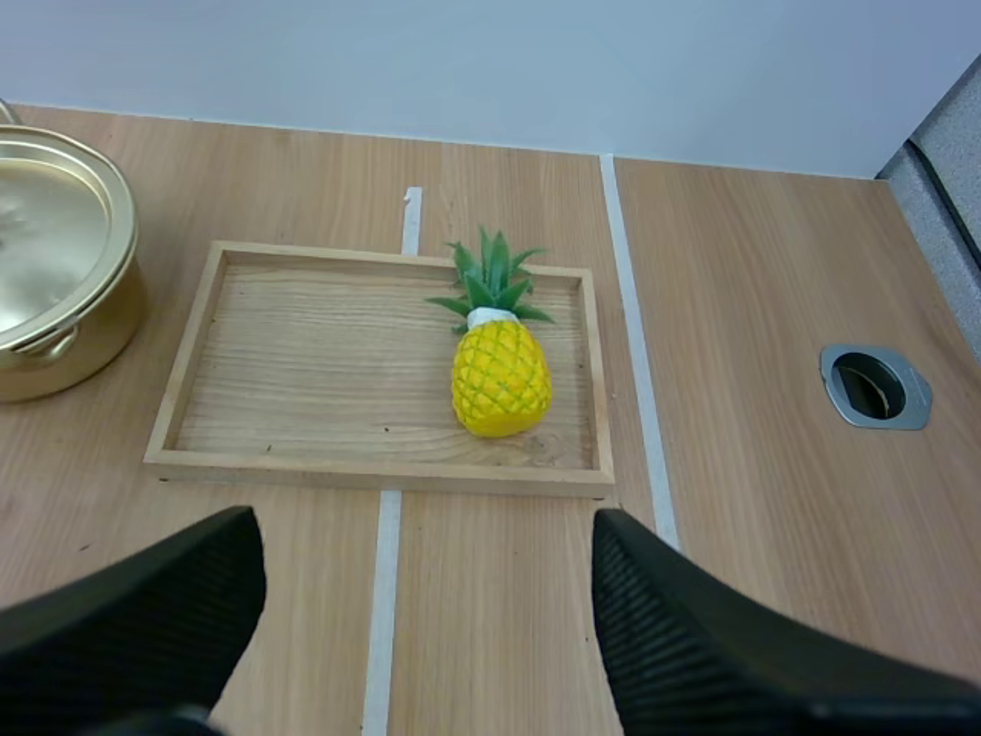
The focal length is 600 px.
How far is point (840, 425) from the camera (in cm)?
40.8
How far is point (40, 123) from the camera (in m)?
0.462
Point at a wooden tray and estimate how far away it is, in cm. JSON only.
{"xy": [307, 374], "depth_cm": 37.1}
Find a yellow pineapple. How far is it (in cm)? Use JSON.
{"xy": [497, 361], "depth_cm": 32.5}
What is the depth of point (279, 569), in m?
0.319
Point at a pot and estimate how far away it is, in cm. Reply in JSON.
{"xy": [54, 261], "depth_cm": 31.6}
